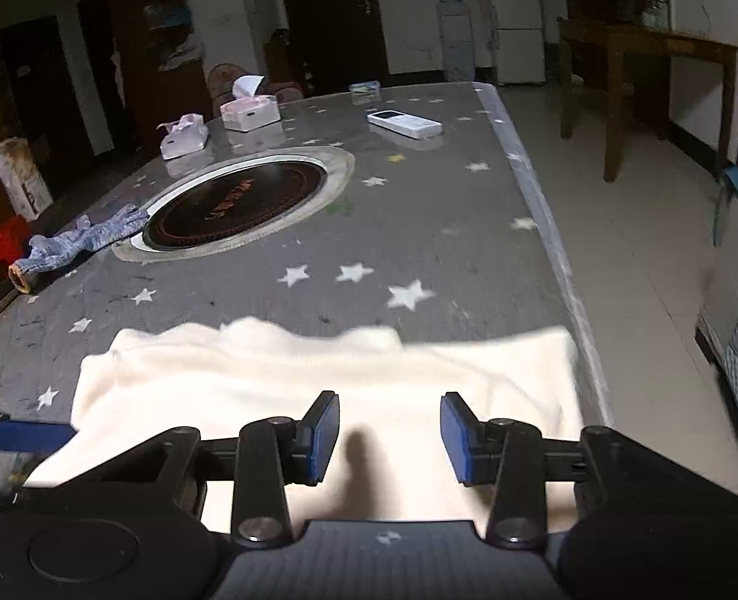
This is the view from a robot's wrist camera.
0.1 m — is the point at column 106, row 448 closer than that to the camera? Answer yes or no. No
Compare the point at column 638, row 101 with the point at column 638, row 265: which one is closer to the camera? The point at column 638, row 265
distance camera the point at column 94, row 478 About 0.06 m
